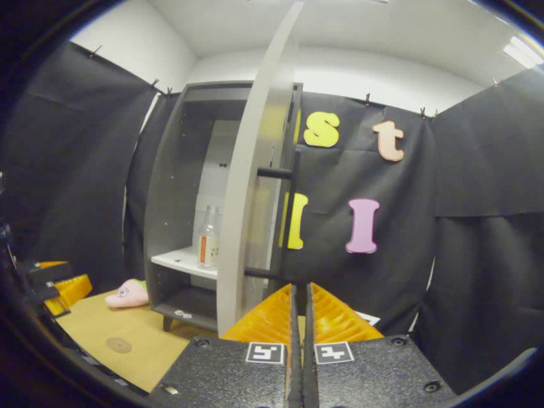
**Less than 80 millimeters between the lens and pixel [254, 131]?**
no

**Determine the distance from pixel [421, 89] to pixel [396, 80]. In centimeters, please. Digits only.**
20.3

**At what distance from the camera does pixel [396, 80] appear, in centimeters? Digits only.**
102.7

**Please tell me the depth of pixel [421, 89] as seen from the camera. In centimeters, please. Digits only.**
97.6

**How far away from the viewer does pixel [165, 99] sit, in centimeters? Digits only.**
104.0

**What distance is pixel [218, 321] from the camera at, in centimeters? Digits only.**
12.2

